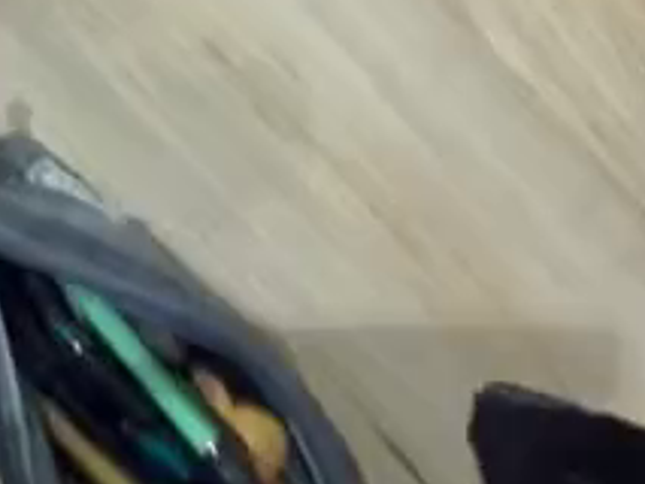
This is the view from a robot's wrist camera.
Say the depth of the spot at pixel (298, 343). about 43.5 cm
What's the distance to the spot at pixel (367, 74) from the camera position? about 45.0 cm
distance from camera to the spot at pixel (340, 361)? about 43.5 cm
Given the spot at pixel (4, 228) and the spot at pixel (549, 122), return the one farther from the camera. the spot at pixel (549, 122)
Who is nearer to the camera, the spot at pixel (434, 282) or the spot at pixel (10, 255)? the spot at pixel (10, 255)
